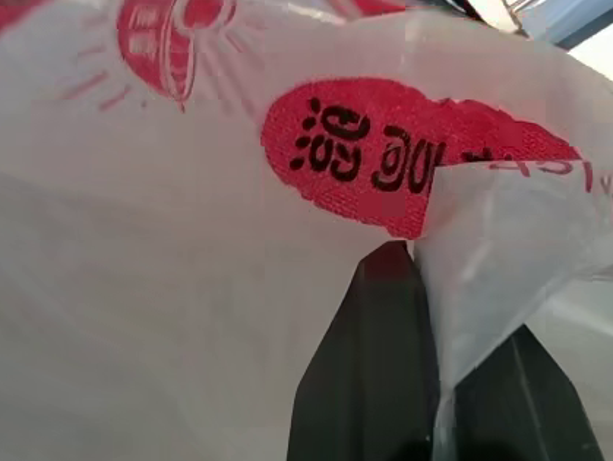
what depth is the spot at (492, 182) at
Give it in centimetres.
Its depth is about 8 centimetres.
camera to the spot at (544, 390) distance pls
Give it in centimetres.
Roughly 6 centimetres from the viewpoint.
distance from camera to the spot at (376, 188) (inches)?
It's about 4 inches away.
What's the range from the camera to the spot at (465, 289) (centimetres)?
Looks like 7 centimetres.
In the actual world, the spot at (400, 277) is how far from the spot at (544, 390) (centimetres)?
About 2 centimetres, straight-line.
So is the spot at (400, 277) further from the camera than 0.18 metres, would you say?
nope
